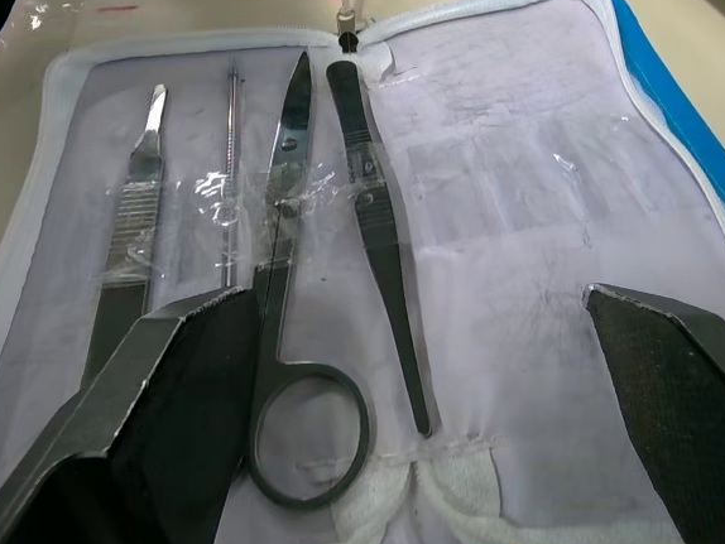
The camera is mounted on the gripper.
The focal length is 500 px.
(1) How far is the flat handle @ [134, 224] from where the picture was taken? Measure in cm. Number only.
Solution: 12.5
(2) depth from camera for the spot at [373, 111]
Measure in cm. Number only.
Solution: 14.1
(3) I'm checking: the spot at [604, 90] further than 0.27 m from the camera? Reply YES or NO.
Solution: NO
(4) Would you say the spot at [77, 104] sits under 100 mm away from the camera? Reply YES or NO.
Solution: NO
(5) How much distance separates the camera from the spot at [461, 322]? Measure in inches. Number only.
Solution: 4.0
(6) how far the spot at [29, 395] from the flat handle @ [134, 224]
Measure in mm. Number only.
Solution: 46
